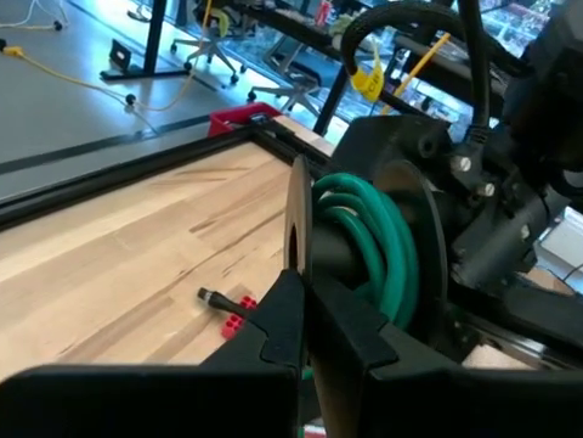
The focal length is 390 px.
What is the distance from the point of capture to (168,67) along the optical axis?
126.55 inches

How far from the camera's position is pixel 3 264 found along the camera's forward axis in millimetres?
317

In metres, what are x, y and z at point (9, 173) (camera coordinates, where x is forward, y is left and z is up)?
(1.579, 1.209, 0.195)

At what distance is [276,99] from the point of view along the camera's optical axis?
3.417 m

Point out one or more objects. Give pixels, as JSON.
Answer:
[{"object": "green cord", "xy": [368, 243]}, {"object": "thin plate", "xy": [295, 219]}]

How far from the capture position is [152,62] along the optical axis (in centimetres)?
297.3

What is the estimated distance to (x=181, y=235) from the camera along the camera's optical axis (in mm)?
434

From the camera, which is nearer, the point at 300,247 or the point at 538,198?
the point at 300,247

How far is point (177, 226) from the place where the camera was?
0.442m

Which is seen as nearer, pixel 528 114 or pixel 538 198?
pixel 528 114

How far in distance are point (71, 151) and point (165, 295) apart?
181.8 cm

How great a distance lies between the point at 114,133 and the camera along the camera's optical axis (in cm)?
215.1

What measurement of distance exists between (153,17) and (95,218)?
2.905 meters

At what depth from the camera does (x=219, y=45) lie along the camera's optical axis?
3.514 metres

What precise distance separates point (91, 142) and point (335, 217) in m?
2.173

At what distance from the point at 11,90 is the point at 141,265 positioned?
2360 mm

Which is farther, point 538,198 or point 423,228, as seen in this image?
point 538,198

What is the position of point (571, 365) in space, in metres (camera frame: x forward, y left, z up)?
(0.138, -0.094, -0.049)
